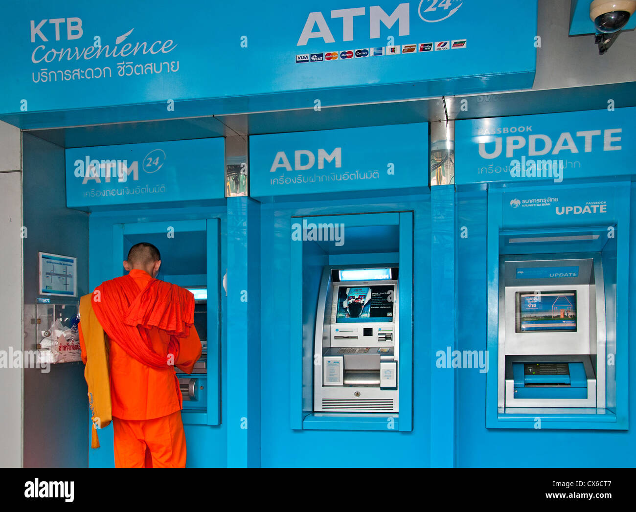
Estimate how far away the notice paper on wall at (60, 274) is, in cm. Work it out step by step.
Opposite edges: (57, 254), (57, 296)
Physical span ≈ 29.1 cm
Apparent span = 296 - 254 = 42 px
Focal length ≈ 560 px
Distance from the camera = focal length · physical span / apparent span = 560 · 29.1 / 42 = 388.0 cm
